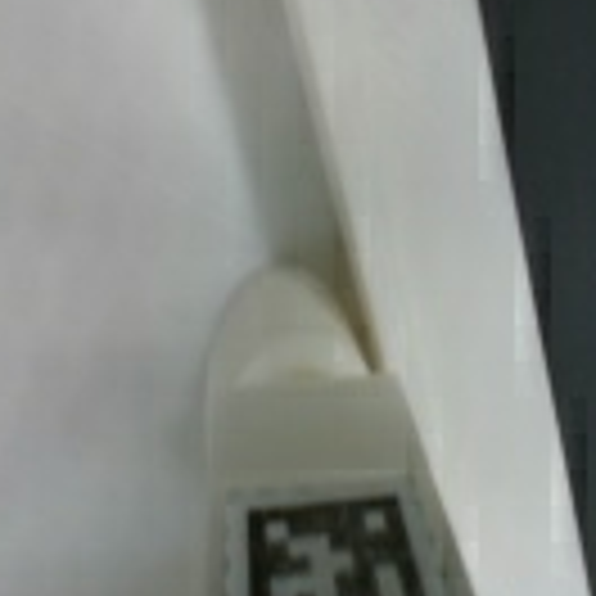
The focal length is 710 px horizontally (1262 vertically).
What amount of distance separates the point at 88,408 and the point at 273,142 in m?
0.05

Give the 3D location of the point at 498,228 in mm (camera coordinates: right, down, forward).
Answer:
(35, -7, 123)

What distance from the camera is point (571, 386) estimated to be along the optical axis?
163mm

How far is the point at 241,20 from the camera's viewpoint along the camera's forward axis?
13.7 cm

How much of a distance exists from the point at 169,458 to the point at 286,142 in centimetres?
4.4

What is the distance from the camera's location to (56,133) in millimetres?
136

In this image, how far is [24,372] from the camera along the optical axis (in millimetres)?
142

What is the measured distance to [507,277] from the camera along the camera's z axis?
0.410ft

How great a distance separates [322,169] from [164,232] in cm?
3.2

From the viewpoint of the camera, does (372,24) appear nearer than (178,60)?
Yes

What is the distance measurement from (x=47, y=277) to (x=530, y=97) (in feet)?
0.33

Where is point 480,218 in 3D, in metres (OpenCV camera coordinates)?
(0.031, -0.008, 0.122)

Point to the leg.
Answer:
[327,535]

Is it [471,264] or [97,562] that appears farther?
[97,562]

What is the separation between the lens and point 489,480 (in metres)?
0.13

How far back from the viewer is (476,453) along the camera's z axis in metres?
0.13

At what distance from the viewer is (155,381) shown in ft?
0.48

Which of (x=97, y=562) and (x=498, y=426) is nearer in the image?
(x=498, y=426)
